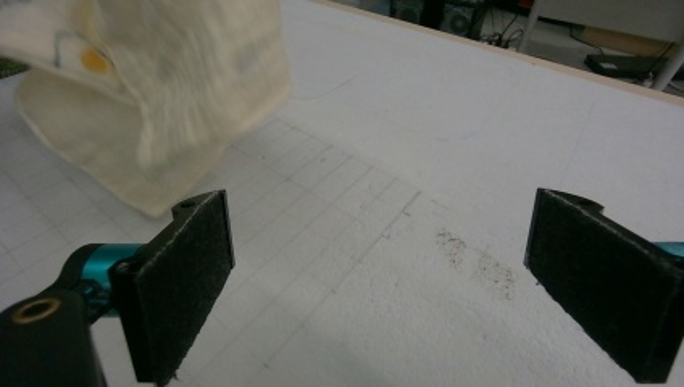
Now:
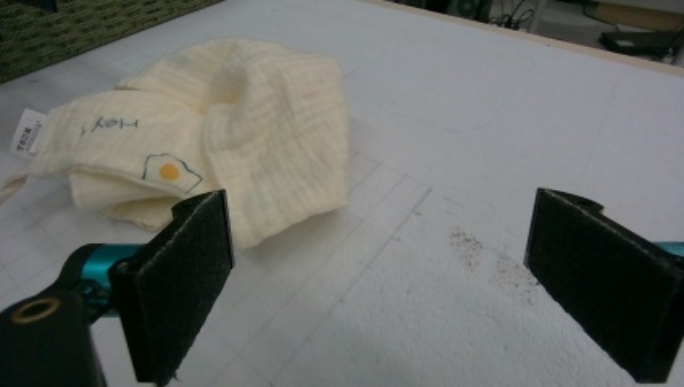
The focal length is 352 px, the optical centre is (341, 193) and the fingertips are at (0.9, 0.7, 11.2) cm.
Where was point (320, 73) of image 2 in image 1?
[317, 80]
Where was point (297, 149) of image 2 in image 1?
[291, 150]
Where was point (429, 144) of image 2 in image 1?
[420, 150]
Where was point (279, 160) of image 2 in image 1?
[273, 160]
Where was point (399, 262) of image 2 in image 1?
[388, 257]
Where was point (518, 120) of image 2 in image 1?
[503, 131]
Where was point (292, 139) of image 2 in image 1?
[286, 141]
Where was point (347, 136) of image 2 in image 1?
[342, 140]
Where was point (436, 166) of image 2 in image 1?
[425, 171]
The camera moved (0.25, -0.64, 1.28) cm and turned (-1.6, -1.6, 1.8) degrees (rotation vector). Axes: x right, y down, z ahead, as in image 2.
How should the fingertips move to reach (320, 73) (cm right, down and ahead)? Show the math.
Same point in image 1: (317, 80)
Lens distortion: small
With the camera's turn undone = (317, 80) rotated by (1.6, 1.6, -1.8) degrees = (323, 70)
Disparity in x = 323 - 320 = 3 px, too small to triangulate
Estimated depth ≈ 21.0 cm
Right of the camera = (x - centre x) · depth / focal length = (320 - 341) · 21.0 / 352 = -1.3 cm
Down from the camera = (y - centre y) · depth / focal length = (73 - 193) · 21.0 / 352 = -7.2 cm
From the fingertips = (right, down, depth) - fingertips = (-1.3, -7.2, 21.0) - (0.9, 0.7, 11.2) = (-2.2, -7.9, 9.8) cm
If I closed now, would that point be between the fingertips? no
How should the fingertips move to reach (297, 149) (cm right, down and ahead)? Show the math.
Same point in image 1: (291, 150)
Lens distortion: small
With the camera's turn undone = (291, 150) rotated by (1.6, 1.6, -1.8) degrees = (299, 142)
Disparity in y = 142 - 149 = -7 px, too small to triangulate
Estimated depth ≈ 19.2 cm
Right of the camera = (x - centre x) · depth / focal length = (297 - 341) · 19.2 / 352 = -2.4 cm
Down from the camera = (y - centre y) · depth / focal length = (149 - 193) · 19.2 / 352 = -2.4 cm
From the fingertips = (right, down, depth) - fingertips = (-2.4, -2.4, 19.2) - (0.9, 0.7, 11.2) = (-3.3, -3.1, 8.0) cm
If I closed now, would that point be between the fingertips? no
